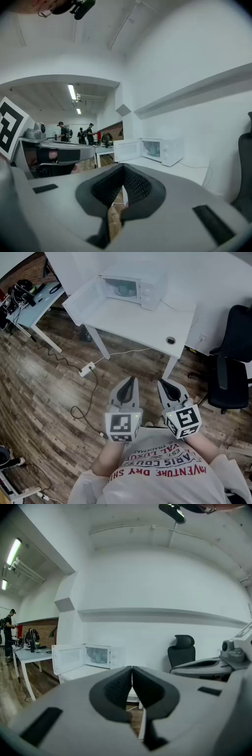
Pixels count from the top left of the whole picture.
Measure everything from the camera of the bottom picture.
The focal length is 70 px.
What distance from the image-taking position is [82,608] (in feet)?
3.331

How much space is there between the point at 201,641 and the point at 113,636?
1394 millimetres

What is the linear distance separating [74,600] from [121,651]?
1.015 m

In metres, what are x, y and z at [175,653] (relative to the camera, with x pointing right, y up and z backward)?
(0.583, -0.288, -0.748)

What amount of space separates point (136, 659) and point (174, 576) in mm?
1354

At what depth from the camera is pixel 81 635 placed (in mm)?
1142

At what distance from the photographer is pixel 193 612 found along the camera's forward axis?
0.820 m

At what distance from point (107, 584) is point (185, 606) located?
112.4cm

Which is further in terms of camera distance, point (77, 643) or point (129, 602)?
point (77, 643)

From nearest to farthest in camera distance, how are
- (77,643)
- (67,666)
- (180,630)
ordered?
(67,666) < (180,630) < (77,643)

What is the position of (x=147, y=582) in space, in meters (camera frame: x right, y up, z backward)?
(0.279, 0.640, -0.879)

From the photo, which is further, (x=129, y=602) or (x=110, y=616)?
(x=110, y=616)

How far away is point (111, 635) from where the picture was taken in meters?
1.064

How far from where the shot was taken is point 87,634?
44.54 inches

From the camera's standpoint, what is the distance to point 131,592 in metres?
0.905

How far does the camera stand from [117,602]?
926 mm

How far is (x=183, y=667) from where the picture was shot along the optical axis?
9.6 centimetres

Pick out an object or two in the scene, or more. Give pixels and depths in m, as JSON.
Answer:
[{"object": "microwave", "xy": [94, 655], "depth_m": 0.822}]
